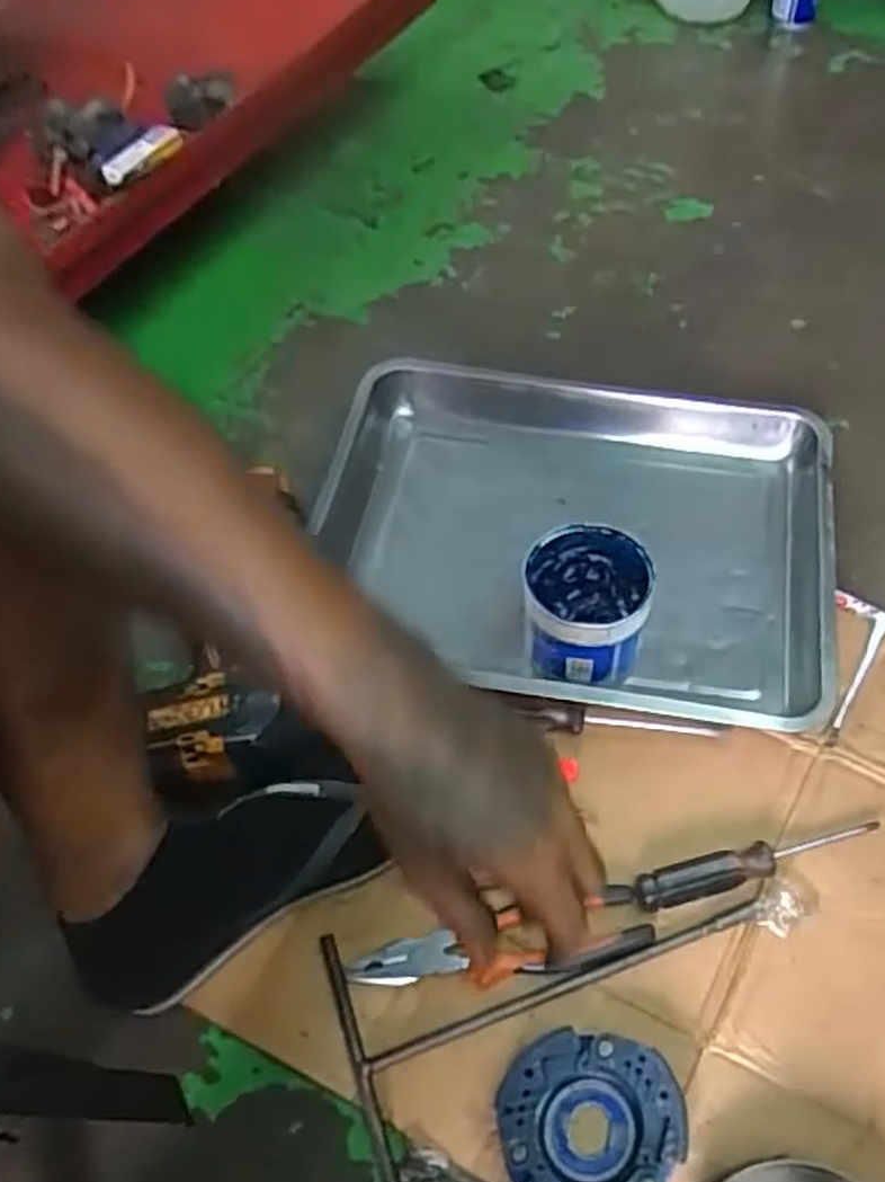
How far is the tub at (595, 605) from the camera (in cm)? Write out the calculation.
Edge pixels: (587, 525), (587, 685)
Actual span across the line of sight ≈ 12.9 cm
Span in pixels = 685 − 525 = 160 px
Focal length ≈ 890 px
Distance = focal length × actual span / span in pixels = 890 × 12.9 / 160 = 71.8 cm
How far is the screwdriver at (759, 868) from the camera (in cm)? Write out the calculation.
Edge pixels: (624, 900), (878, 828)
Actual span across the line of sight ≈ 19.2 cm
Span in pixels = √((878 − 624)² + (900 − 828)²) = 264 px
Distance = focal length × actual span / span in pixels = 890 × 19.2 / 264 = 64.7 cm
